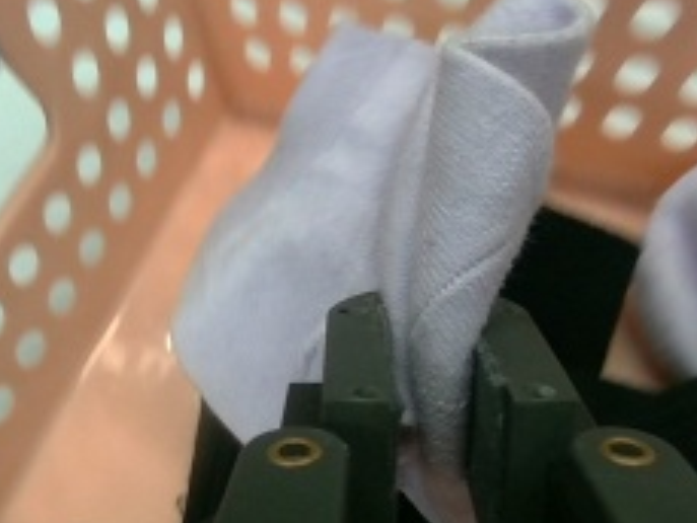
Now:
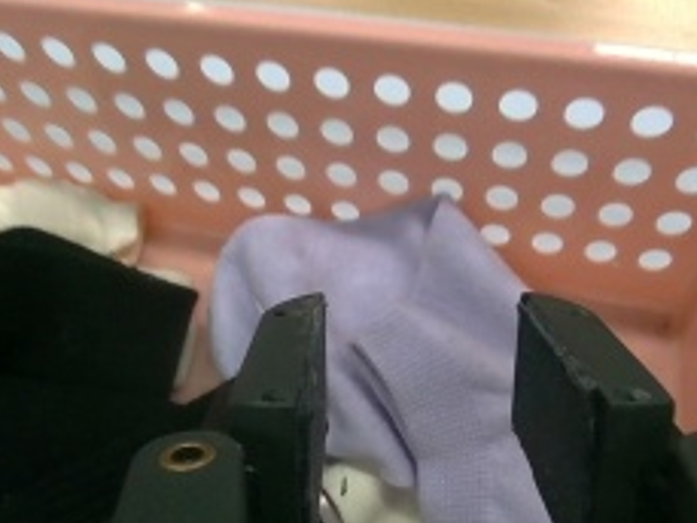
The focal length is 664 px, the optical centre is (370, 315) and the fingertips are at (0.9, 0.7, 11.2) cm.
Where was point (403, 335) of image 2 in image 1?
out of view
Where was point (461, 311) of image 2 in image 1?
out of view
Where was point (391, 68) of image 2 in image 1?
out of view
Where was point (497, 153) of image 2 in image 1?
out of view
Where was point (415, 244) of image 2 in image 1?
out of view
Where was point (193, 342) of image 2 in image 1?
[626, 308]
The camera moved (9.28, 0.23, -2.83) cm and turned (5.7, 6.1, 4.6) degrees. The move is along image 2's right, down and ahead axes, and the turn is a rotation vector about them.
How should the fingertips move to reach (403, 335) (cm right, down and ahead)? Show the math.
Match in image 1: out of view, so can't triangulate
Depth by eye ≈ 16.2 cm
Right of the camera = (x - centre x) × depth / focal length = (403 - 370) × 16.2 / 664 = 0.8 cm
Down from the camera = (y - centre y) × depth / focal length = (335 - 315) × 16.2 / 664 = 0.5 cm
From the fingertips = (right, down, depth) - fingertips = (0.8, 0.5, 16.2) - (0.9, 0.7, 11.2) = (-0.1, -0.2, 5.0) cm
Would the fingertips close on that exact spot? no
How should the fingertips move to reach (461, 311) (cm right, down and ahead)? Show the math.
Match in image 1: out of view, so can't triangulate
Depth by eye ≈ 17.0 cm
Right of the camera = (x - centre x) × depth / focal length = (461 - 370) × 17.0 / 664 = 2.3 cm
Down from the camera = (y - centre y) × depth / focal length = (311 - 315) × 17.0 / 664 = -0.1 cm
From the fingertips = (right, down, depth) - fingertips = (2.3, -0.1, 17.0) - (0.9, 0.7, 11.2) = (1.4, -0.8, 5.8) cm
Would the fingertips close on that exact spot? no
